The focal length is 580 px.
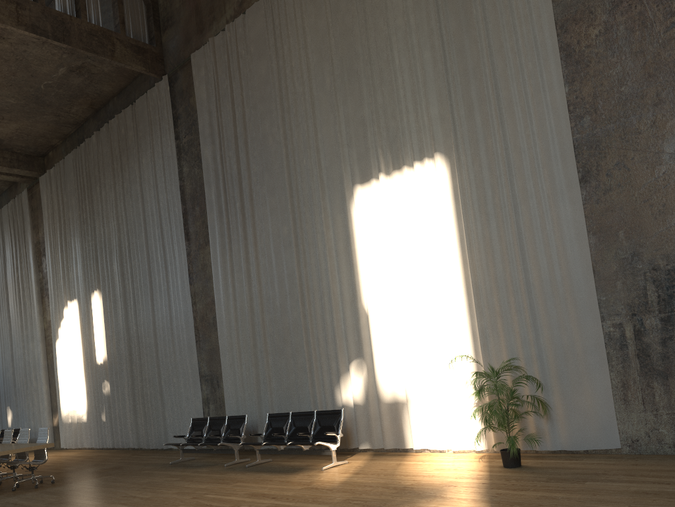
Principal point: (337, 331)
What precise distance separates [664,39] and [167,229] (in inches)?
410

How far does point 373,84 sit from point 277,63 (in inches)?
99.2

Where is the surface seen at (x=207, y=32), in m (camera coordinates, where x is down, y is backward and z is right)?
(-6.51, -12.59, -2.83)

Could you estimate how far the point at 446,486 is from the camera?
6.47 m

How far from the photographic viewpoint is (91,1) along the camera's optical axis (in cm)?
1298

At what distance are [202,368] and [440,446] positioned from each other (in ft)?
21.1

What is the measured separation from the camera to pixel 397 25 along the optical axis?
896cm

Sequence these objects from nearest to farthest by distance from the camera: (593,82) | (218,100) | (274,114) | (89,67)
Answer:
(593,82) < (274,114) < (218,100) < (89,67)

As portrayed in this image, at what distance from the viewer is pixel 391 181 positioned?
9.21 meters

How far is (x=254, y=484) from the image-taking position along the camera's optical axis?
7991mm

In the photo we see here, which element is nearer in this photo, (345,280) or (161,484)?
(161,484)

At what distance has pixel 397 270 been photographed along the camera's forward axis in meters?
9.12

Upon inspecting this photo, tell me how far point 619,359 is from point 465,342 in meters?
2.03

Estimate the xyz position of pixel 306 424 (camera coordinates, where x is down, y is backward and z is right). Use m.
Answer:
(1.52, -9.47, -0.51)

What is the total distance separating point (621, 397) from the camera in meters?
7.10

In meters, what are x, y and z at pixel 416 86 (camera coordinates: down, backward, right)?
(-3.72, -8.78, 1.19)

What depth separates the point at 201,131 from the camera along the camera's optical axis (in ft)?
41.2

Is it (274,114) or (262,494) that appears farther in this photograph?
(274,114)

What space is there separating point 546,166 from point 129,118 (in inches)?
439

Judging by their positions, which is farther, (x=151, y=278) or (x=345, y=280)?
(x=151, y=278)

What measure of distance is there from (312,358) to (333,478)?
3.07 metres

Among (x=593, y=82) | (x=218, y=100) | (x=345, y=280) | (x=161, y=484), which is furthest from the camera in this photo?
(x=218, y=100)

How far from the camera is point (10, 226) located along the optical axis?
20.4 m
